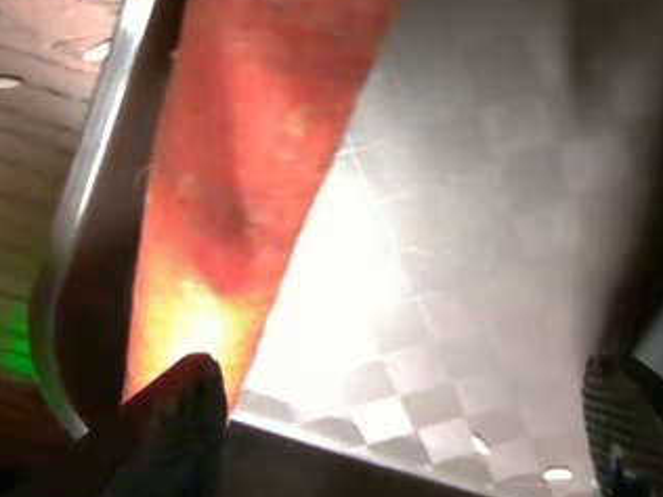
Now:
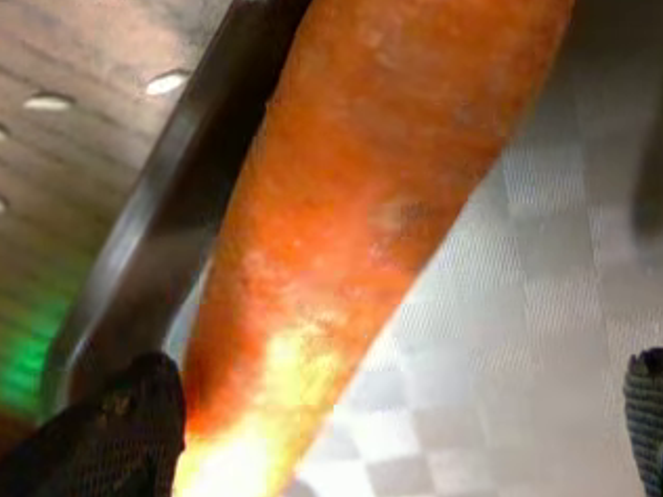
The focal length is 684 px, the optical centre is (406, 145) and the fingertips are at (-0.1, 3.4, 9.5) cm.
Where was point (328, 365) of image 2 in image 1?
[264, 263]
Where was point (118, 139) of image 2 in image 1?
[67, 108]
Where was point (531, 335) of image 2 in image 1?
[450, 232]
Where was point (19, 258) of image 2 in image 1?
out of view
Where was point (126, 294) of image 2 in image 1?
[90, 240]
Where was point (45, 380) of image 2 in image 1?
[32, 339]
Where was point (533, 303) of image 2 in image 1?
[447, 201]
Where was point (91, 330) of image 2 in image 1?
[64, 274]
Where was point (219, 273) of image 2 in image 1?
[158, 198]
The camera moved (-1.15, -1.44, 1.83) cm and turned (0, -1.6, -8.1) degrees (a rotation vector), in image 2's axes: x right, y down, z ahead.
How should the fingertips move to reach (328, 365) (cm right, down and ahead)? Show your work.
Same point in image 1: (264, 263)
Lens distortion: small
Corrected for the turn = (264, 263) rotated by (0, 1.6, 8.1) degrees = (269, 243)
Parallax in y = 243 - 365 = -122 px
Pixels from centre = 243 - 145 = 98 px
Depth = (focal length · move down - pixels from centre · move ahead) / parallax = (684 · (-1.44) - 98 · 1.83) / (-122) = (-984.96 - 179.34) / (-122) = -1164.3 / (-122) = 9.5 cm
Right of the camera = (x - centre x) · depth / focal length = (328 - 406) · 9.5 / 684 = -1.1 cm
Down from the camera = (y - centre y) · depth / focal length = (365 - 145) · 9.5 / 684 = 3.1 cm
Offset = (right, down, depth) - fingertips = (-1.1, 3.1, 9.5) - (-0.1, 3.4, 9.5) = (-1.0, -0.3, 0.0) cm
Between the fingers? yes
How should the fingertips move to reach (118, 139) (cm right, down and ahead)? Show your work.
Same point in image 1: (67, 108)
Lens distortion: small
Corrected for the turn = (67, 108) rotated by (0, 1.6, 8.1) degrees = (99, 63)
Parallax in y = 63 - 139 = -76 px
Pixels from centre = 63 - 145 = -82 px
Depth = (focal length · move down - pixels from centre · move ahead) / parallax = (684 · (-1.44) - (-82) · 1.83) / (-76) = (-984.96 - (-150.06)) / (-76) = -834.9 / (-76) = 11.0 cm
Right of the camera = (x - centre x) · depth / focal length = (118 - 406) · 11.0 / 684 = -4.6 cm
Down from the camera = (y - centre y) · depth / focal length = (139 - 145) · 11.0 / 684 = -0.1 cm
Offset = (right, down, depth) - fingertips = (-4.6, -0.1, 11.0) - (-0.1, 3.4, 9.5) = (-4.5, -3.5, 1.5) cm
Between the fingers? no
